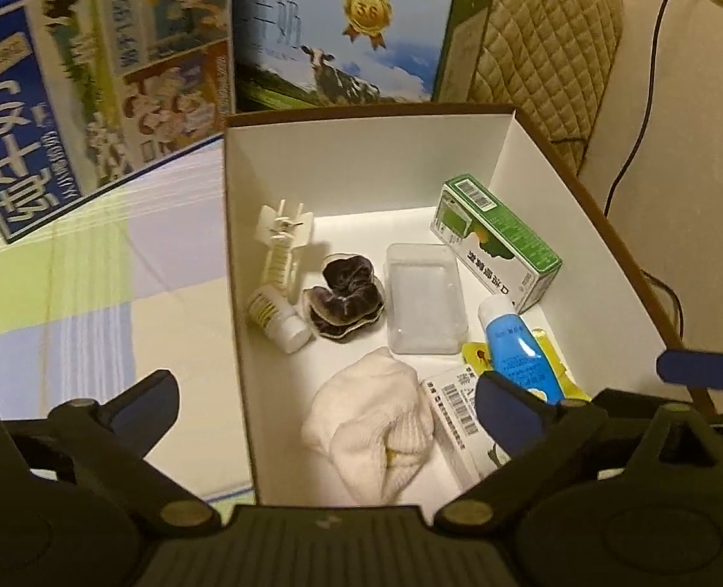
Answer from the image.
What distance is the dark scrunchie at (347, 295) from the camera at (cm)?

34.1 centimetres.

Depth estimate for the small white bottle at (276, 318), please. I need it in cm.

33.5 centimetres.

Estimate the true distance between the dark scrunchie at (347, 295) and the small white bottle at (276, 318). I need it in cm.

5.2 centimetres.

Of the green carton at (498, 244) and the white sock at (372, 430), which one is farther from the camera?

The green carton.

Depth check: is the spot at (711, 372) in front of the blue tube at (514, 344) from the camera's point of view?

Yes.

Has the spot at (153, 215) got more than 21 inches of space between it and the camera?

No.

